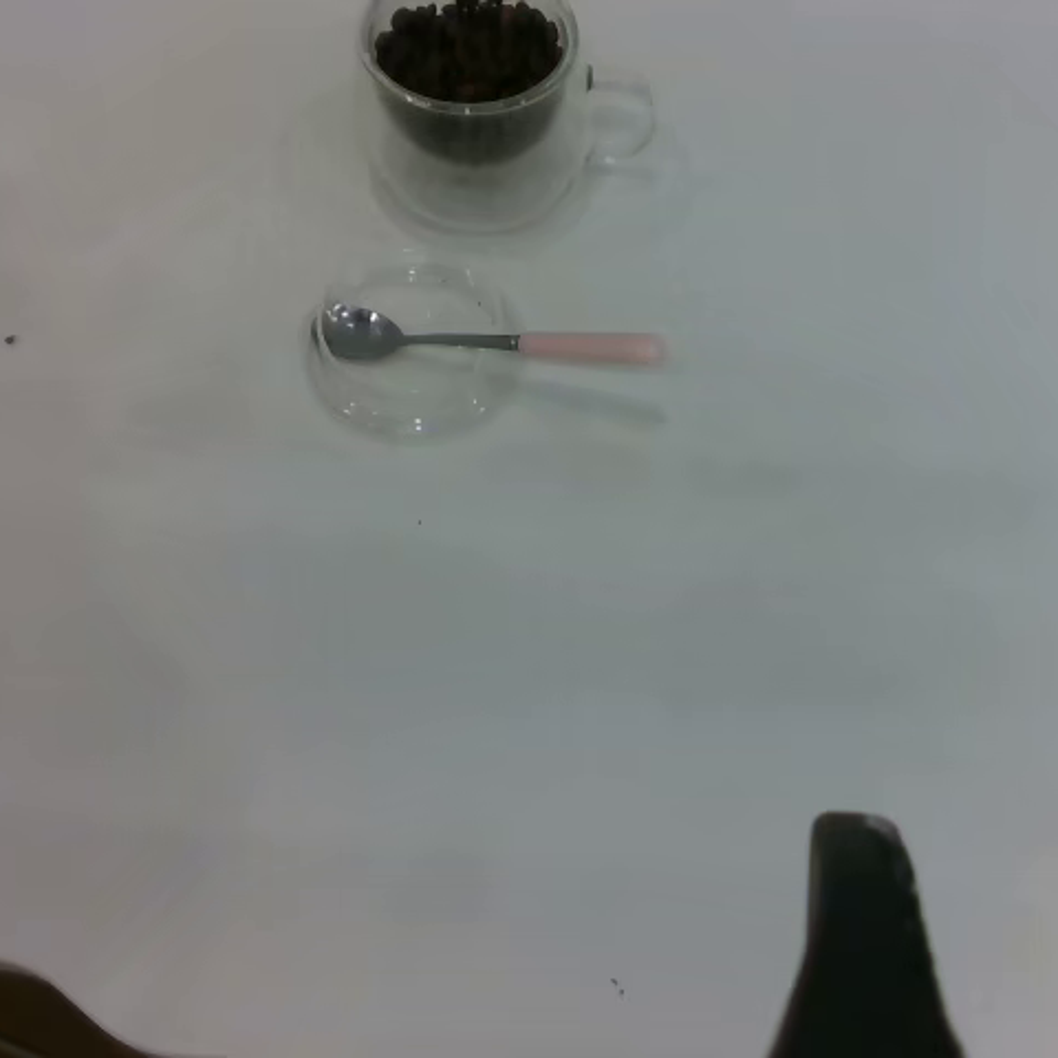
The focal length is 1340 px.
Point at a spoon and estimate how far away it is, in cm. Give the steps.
Location: (364, 336)
Edges: (313, 328), (657, 363)
Span in the image = √((657 - 313)² + (363 - 328)²) = 346 px
Real span ≈ 14.1 cm
Depth = focal length × real span / span in the image = 1340 × 14.1 / 346 = 54.6 cm
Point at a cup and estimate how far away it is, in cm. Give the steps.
Location: (470, 166)
Edges: (364, 115), (653, 115)
Span in the image = 653 - 364 = 289 px
Real span ≈ 13.0 cm
Depth = focal length × real span / span in the image = 1340 × 13.0 / 289 = 60.3 cm
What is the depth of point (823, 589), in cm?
51.2
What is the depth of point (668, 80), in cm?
63.0
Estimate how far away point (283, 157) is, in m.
0.589
